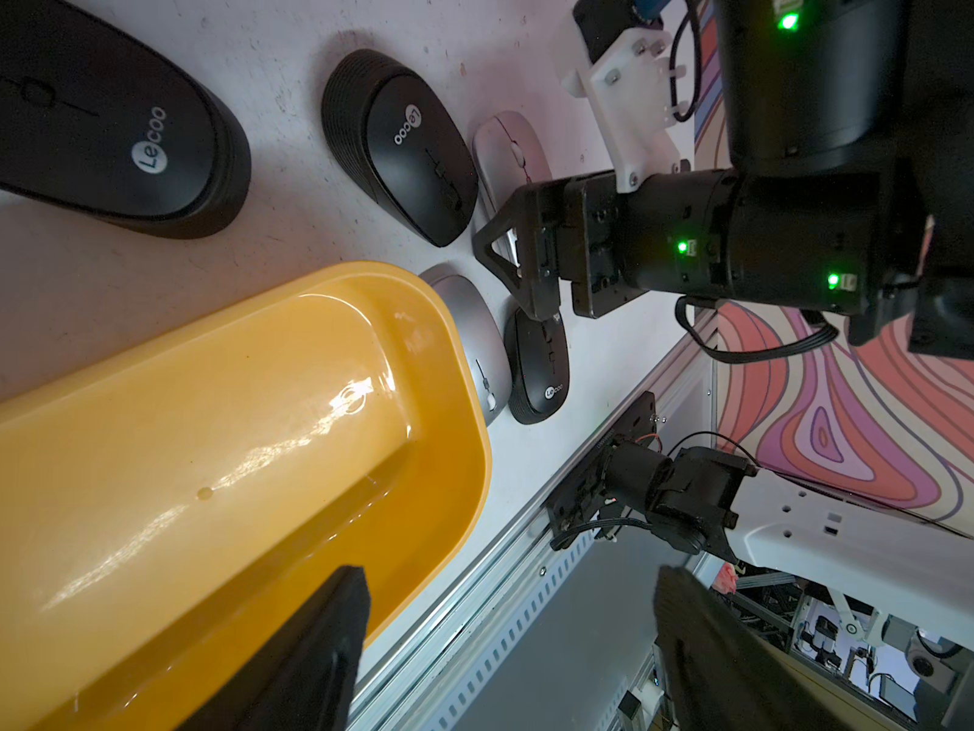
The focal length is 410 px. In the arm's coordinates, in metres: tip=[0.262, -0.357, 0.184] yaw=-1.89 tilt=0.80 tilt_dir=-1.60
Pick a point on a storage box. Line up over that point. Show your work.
Storage box: at (176, 443)
Going straight down, the gripper lands at: (281, 401)
Error right in the image ≈ -0.044 m
Error up in the image ≈ -0.007 m
Image right, in the arm's axes = (cos(yaw), sin(yaw)) = (cos(-1.89), sin(-1.89)) = (-0.314, -0.949)
Image up, in the arm's axes = (-sin(yaw), cos(yaw)) = (0.949, -0.314)
Move = error right * image right + error up * image up = -0.044 * (-0.314, -0.949) + (-0.007) * (0.949, -0.314) = (0.007, 0.044) m
Target = tip + move = (0.262, -0.357) + (0.007, 0.044) = (0.269, -0.313) m
Length of the move = sqrt(0.007^2 + 0.044^2) = 0.045 m
Lined up before the move (within 0.02 m)? 0.045 >= 0.02, so no
